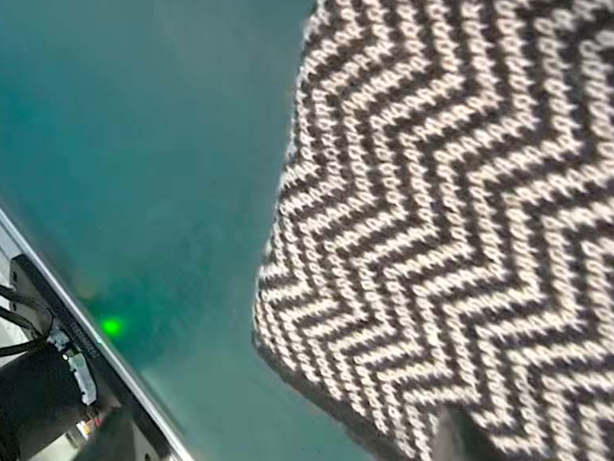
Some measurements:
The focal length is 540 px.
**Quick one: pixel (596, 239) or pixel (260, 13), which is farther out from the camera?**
Pixel (260, 13)

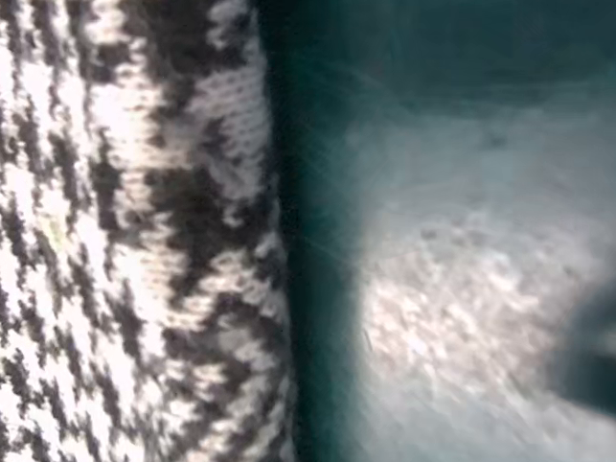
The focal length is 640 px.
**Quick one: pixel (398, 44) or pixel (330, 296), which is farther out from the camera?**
Pixel (330, 296)

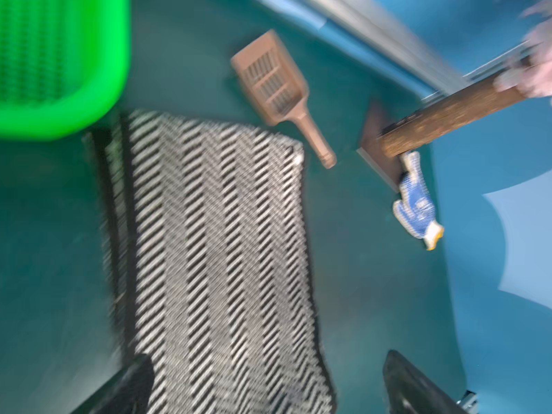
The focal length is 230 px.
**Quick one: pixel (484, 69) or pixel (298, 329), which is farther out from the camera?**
Pixel (484, 69)

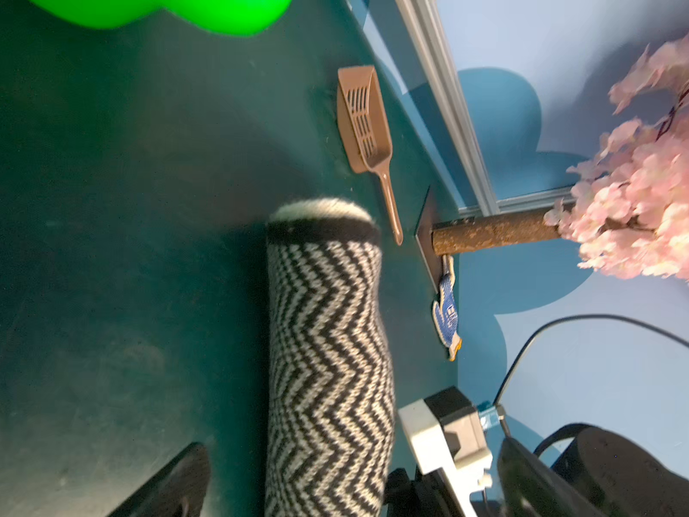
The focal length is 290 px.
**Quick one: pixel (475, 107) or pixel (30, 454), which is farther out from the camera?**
Pixel (475, 107)

